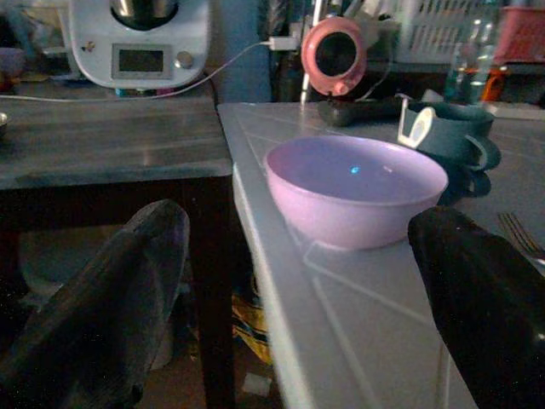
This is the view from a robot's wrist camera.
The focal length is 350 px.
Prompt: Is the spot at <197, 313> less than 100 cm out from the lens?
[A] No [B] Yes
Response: B

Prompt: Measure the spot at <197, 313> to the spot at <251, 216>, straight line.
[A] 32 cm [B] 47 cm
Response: A

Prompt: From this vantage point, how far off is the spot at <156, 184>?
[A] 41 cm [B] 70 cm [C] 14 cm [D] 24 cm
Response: A

